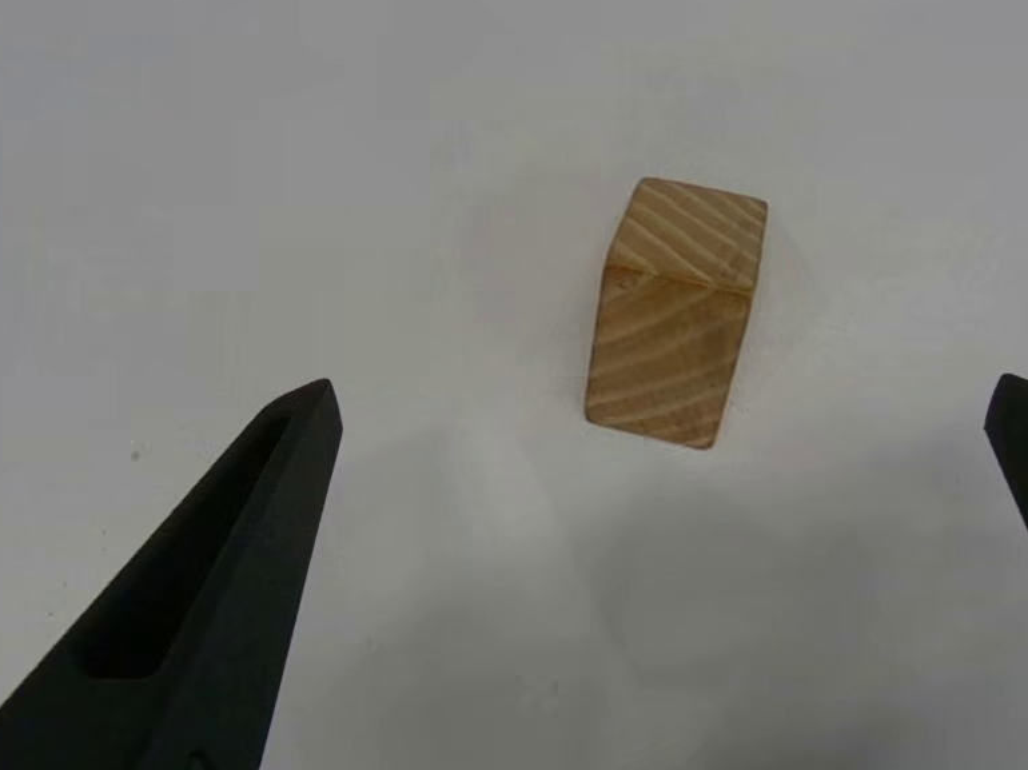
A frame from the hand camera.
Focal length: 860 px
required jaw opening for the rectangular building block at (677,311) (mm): 25
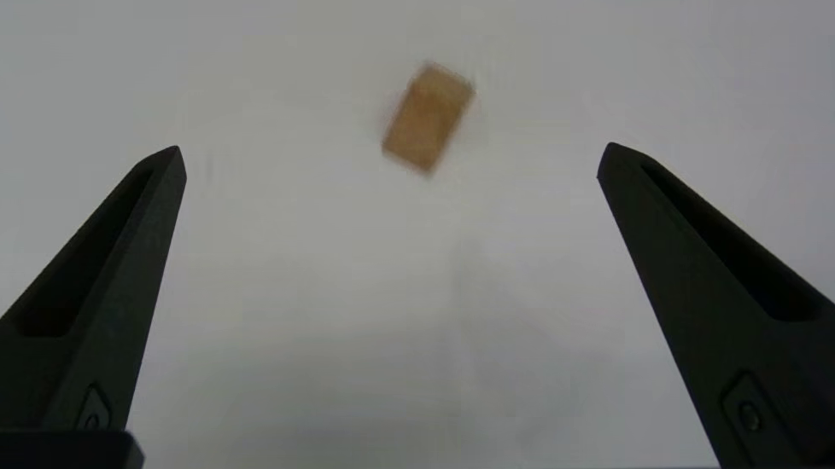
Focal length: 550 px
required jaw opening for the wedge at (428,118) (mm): 26
